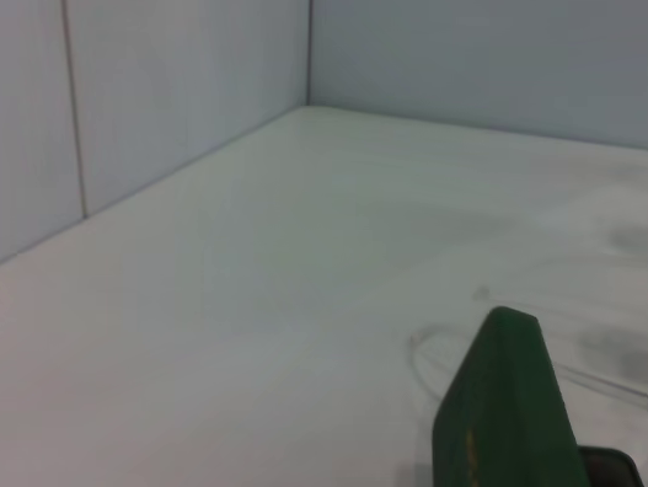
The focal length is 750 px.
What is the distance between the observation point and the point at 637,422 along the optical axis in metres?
0.35

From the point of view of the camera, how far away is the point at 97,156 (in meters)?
0.52

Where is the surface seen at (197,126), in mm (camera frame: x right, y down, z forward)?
(-108, -100, 637)

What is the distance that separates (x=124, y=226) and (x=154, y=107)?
0.11 meters

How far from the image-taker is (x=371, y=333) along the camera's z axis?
0.41 m

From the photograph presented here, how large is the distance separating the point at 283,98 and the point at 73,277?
0.39 metres

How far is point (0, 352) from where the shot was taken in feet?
1.23

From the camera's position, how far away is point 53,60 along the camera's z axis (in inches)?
18.16

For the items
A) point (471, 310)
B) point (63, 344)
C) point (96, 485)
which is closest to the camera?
point (96, 485)

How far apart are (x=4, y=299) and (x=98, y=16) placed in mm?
195

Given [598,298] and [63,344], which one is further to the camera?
[598,298]

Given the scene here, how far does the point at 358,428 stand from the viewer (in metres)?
0.33

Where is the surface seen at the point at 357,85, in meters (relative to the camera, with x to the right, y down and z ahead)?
(0.036, -0.172, 0.815)

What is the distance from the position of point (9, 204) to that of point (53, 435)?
184 millimetres

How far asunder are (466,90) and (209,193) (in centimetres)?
32.6

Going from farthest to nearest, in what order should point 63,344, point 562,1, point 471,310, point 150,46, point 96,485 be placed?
point 562,1 → point 150,46 → point 471,310 → point 63,344 → point 96,485

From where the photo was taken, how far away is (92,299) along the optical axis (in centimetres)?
42.7

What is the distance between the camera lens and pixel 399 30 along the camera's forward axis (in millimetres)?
776

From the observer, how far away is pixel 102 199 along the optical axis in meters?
0.54

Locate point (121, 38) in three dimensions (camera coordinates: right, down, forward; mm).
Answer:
(-140, -141, 518)

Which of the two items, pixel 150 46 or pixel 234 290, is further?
pixel 150 46

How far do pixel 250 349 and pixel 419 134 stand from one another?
0.43 meters

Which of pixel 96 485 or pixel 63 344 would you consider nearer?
pixel 96 485
